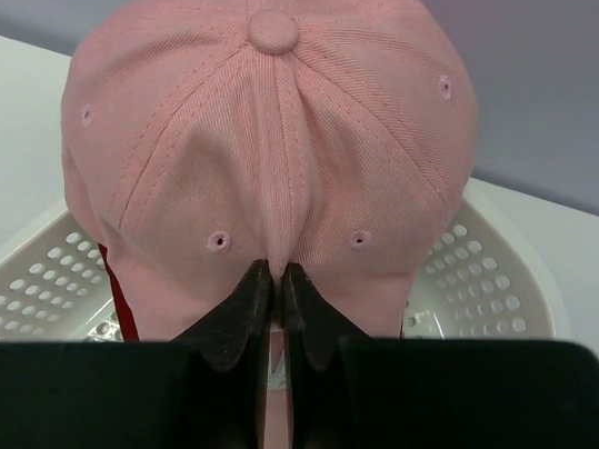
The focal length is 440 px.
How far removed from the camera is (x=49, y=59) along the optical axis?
327 mm

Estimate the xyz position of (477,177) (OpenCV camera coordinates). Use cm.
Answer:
(13.8, -3.7, 34.4)

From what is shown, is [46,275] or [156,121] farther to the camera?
[46,275]

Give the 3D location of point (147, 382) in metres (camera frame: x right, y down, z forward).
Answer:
(-0.012, 0.012, 0.033)

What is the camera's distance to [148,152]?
0.127m

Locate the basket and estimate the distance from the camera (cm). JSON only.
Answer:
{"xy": [502, 277], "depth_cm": 24.1}

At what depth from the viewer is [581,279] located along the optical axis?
1.053 ft

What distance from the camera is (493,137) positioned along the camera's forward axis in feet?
0.960

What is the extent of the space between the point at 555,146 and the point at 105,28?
270mm

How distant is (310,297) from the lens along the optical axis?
0.106m

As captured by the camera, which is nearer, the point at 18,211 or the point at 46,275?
the point at 46,275

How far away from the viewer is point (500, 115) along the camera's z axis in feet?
0.888

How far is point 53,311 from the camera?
25.4 cm

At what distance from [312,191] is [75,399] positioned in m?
0.104

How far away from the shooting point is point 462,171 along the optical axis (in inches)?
6.05

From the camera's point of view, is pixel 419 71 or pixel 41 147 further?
pixel 41 147

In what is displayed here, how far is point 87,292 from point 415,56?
0.230 m

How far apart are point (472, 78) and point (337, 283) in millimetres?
170
